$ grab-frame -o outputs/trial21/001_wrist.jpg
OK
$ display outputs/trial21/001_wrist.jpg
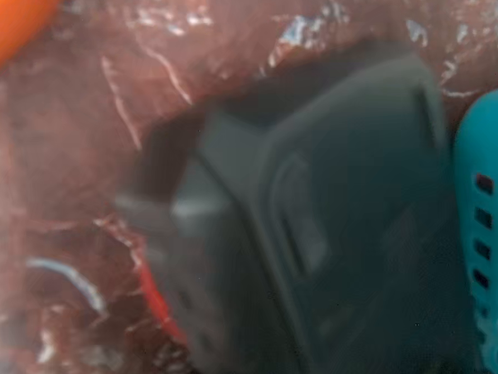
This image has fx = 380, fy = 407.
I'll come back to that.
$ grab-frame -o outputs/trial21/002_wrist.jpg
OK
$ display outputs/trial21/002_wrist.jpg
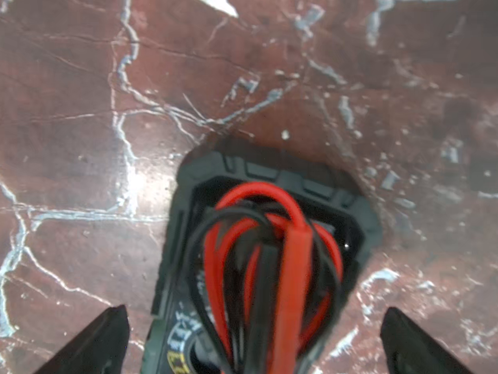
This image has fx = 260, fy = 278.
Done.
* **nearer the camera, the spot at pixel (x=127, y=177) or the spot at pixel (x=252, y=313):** spot at pixel (x=252, y=313)
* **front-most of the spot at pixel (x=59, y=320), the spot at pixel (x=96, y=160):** spot at pixel (x=96, y=160)
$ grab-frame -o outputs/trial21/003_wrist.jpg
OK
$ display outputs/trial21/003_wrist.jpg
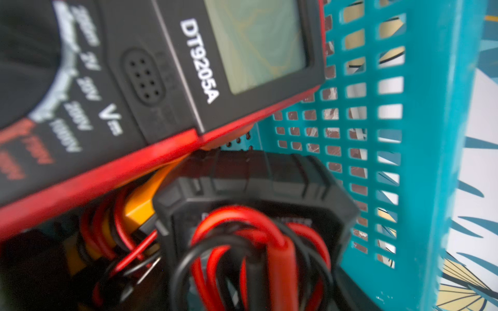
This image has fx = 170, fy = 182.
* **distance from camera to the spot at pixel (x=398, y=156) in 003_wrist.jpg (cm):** 8.2
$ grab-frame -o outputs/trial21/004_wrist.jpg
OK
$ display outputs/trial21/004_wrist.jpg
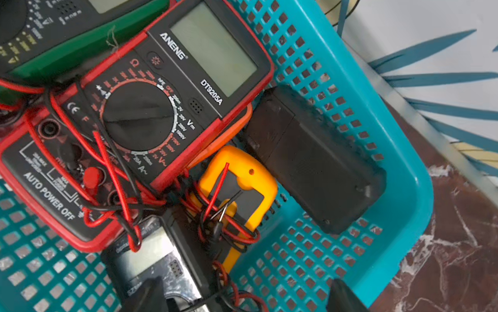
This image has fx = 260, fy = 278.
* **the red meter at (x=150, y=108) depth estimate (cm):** 17.1
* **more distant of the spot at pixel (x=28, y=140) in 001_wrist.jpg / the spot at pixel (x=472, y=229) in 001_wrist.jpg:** spot at pixel (x=472, y=229) in 001_wrist.jpg
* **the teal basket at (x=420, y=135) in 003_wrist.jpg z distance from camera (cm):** 7.3
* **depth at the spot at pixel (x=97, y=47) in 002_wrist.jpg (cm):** 9.1
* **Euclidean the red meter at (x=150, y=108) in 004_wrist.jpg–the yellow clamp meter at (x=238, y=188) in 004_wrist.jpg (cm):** 9.7
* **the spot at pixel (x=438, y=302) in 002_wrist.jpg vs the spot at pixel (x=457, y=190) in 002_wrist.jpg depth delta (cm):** 2.1
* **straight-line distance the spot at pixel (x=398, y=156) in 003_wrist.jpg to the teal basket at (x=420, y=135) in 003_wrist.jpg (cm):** 1.2
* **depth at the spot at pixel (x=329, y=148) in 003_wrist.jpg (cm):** 11.3
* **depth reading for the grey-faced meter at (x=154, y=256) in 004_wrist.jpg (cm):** 18.8
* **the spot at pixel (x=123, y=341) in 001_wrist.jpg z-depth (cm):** 9.5
